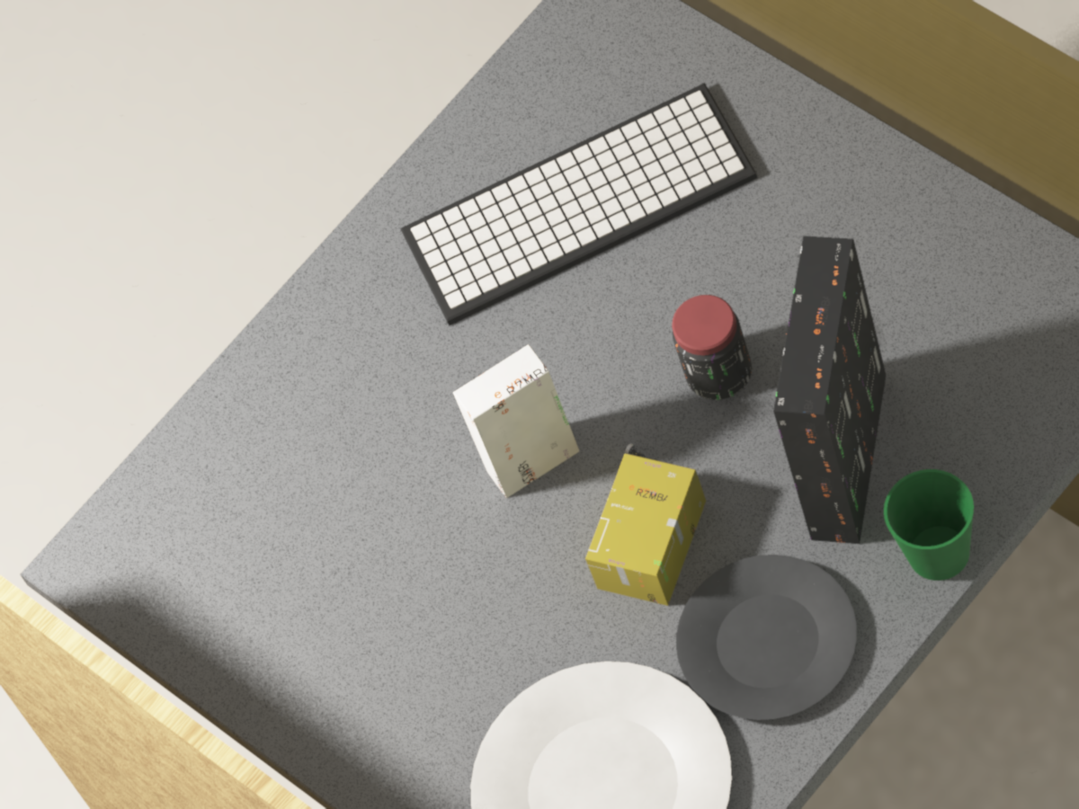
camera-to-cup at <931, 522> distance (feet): 13.3
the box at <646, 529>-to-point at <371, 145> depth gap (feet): 4.4
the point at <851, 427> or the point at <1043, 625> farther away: point at <1043, 625>
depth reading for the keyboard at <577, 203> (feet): 14.1
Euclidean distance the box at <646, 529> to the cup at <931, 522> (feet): 0.9
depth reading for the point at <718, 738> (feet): 13.0
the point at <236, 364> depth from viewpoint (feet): 14.1
